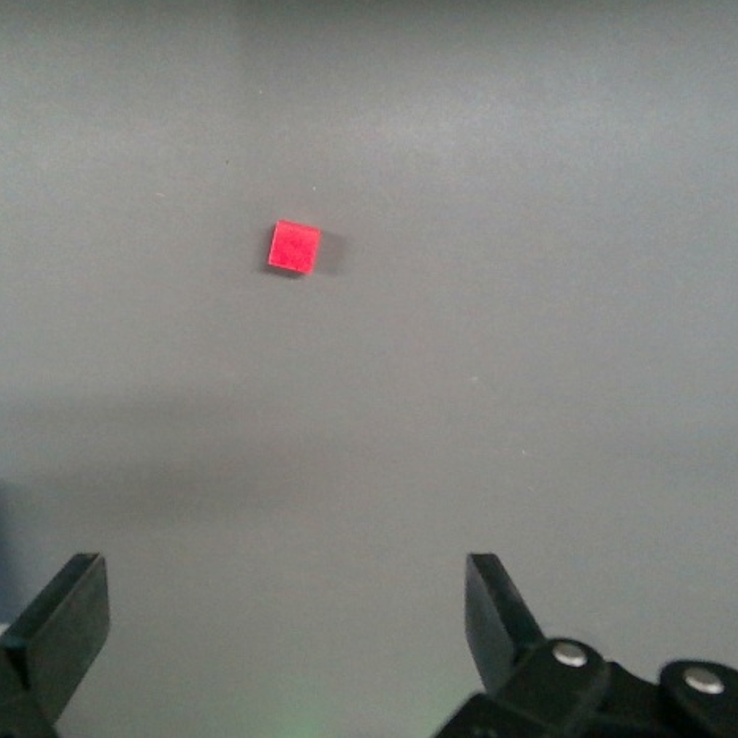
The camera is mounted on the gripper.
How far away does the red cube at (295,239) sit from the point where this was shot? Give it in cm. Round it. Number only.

49

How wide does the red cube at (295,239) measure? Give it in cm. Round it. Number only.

3

